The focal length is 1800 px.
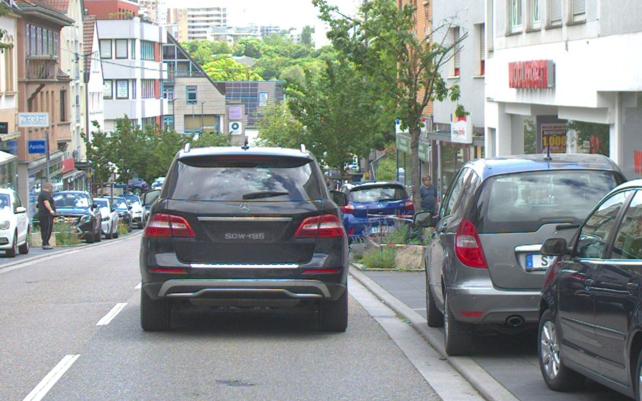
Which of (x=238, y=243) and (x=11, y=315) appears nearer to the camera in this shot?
(x=238, y=243)

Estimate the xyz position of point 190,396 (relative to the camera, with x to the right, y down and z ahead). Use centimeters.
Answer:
(-87, 130, 1204)

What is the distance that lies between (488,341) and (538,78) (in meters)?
25.3

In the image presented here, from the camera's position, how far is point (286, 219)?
15626mm

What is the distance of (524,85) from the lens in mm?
42442

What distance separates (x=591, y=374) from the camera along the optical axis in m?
11.7

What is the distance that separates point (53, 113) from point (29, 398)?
203ft

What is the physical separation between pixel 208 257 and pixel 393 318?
3.77 meters

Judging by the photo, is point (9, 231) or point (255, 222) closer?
point (255, 222)

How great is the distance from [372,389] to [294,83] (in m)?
38.4

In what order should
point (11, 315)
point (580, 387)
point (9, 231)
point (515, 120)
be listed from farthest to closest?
point (515, 120) → point (9, 231) → point (11, 315) → point (580, 387)

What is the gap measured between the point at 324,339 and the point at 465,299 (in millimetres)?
2434

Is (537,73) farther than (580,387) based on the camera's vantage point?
Yes

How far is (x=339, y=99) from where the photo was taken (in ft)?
161

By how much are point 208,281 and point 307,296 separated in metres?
0.87

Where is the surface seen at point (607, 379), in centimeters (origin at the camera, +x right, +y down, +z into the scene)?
(170, 106, 1076)

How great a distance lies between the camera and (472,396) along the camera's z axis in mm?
12497

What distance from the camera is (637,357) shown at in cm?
1001

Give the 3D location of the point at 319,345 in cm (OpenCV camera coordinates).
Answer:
(-1, 127, 1586)

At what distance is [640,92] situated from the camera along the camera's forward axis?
97.7ft

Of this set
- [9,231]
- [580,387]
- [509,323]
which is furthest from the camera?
[9,231]

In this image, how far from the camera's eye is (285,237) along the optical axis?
15719 millimetres

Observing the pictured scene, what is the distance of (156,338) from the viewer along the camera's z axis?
1640cm
